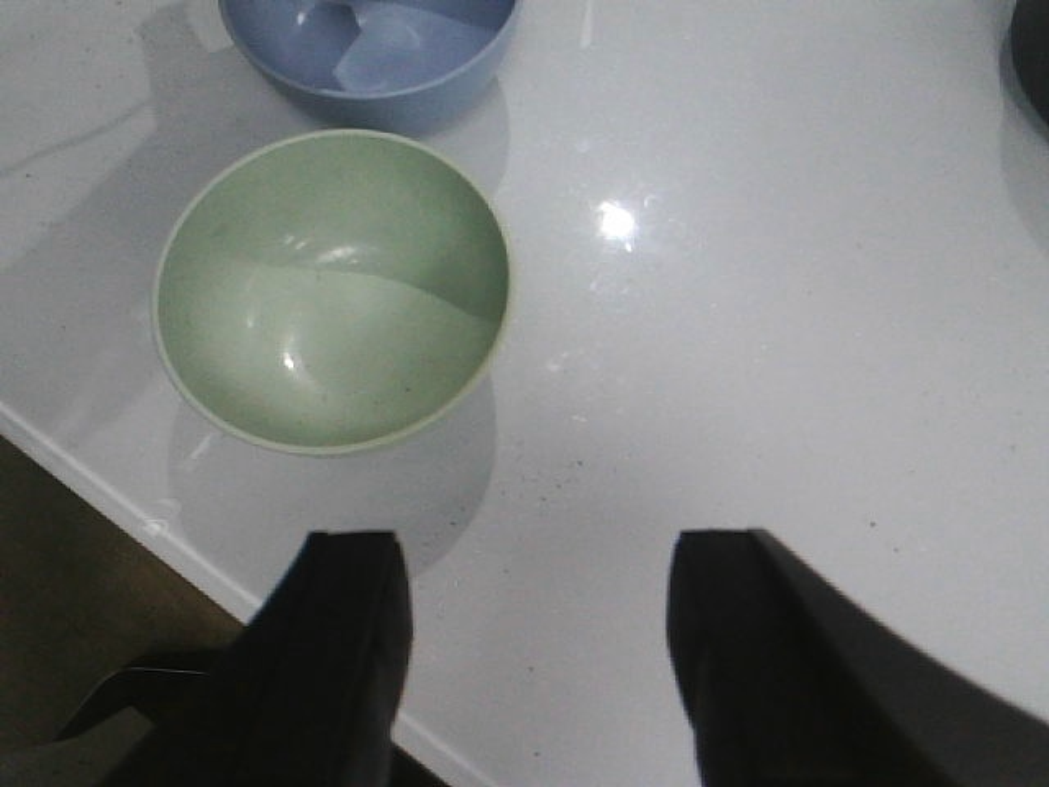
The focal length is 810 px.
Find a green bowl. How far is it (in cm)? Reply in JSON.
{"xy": [333, 279], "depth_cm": 36.1}
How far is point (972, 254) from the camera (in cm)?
37.3
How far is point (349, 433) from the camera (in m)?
0.33
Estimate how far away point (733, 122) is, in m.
0.40
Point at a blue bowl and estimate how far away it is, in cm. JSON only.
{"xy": [399, 66], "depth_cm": 41.2}
